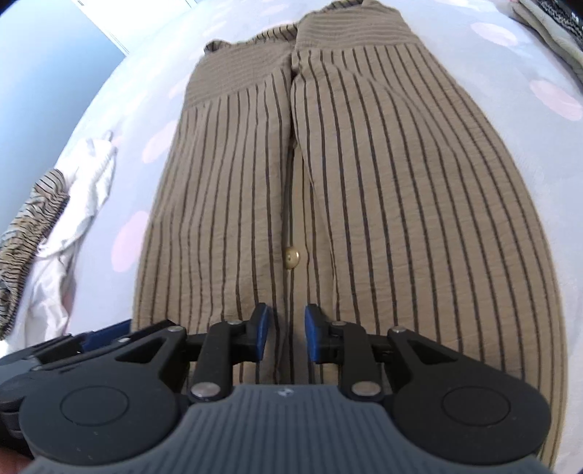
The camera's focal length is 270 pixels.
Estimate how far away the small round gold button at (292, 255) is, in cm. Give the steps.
Actual size: about 1.2 cm
Edges: (292, 246), (292, 268)
Apparent size = 268 - 246 = 22 px
Depth = focal length * actual size / apparent size = 270 * 1.2 / 22 = 14.7 cm
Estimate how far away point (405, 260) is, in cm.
11.2
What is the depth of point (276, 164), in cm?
16.3
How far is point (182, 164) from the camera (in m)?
0.195
